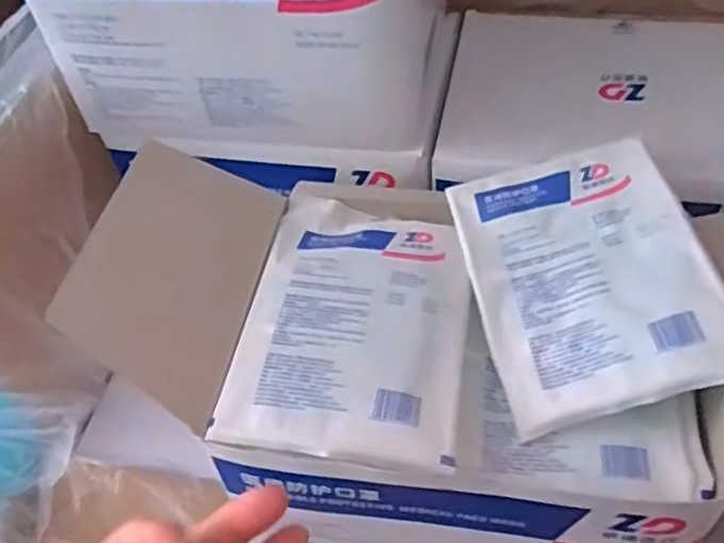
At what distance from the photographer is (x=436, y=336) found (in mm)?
406

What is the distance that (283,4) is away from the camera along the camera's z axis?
441 mm

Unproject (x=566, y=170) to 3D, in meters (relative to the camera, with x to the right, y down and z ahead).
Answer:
(0.132, -0.066, 0.467)

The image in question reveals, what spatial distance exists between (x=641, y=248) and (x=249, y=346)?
231 millimetres

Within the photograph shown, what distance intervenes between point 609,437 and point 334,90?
28.0 cm

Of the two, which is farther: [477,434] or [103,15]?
[103,15]

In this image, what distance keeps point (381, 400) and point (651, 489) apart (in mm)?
143

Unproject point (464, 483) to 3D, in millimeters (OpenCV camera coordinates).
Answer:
(51, 106, 361)

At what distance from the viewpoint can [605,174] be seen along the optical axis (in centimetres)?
45.9

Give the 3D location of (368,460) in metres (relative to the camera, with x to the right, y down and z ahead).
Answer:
(0.003, 0.095, 0.360)

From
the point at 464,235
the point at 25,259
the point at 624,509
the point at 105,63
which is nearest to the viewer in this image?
the point at 624,509

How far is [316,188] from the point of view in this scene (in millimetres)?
512

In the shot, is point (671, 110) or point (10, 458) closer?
point (10, 458)

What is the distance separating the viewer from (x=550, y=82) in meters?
0.58

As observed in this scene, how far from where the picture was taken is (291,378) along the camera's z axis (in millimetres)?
385

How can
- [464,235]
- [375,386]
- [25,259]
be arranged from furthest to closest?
[25,259] → [464,235] → [375,386]

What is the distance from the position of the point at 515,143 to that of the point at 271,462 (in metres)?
0.31

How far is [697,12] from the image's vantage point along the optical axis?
574 mm

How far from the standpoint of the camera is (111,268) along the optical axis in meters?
0.44

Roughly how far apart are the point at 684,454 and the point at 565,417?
0.06 m

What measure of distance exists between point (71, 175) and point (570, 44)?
42.0 cm

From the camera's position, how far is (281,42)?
0.46 meters

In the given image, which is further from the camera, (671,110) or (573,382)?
(671,110)
